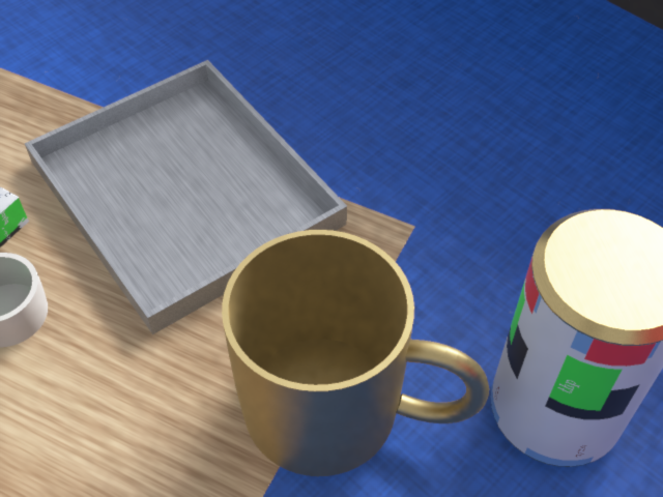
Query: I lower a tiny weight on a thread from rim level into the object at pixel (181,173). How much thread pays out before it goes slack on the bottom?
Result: About 14 millimetres
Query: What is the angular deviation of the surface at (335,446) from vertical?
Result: About 2°
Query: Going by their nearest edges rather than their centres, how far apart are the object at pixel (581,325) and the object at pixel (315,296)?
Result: About 14 millimetres
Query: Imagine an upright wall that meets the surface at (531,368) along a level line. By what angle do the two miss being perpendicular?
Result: About 90°
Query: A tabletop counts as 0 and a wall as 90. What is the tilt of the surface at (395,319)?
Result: About 89°
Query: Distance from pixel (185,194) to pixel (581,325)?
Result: About 270 millimetres
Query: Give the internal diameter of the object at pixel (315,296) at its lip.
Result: About 76 millimetres
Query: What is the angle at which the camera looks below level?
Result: About 53°
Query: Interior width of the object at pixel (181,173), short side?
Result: About 122 millimetres
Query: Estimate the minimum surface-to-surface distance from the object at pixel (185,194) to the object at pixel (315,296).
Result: About 46 millimetres
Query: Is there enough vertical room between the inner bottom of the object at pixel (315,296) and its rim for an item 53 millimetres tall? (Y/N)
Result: Y
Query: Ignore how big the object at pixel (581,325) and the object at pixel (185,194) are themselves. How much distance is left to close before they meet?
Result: About 124 millimetres
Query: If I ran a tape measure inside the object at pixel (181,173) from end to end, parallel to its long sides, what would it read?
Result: About 147 millimetres
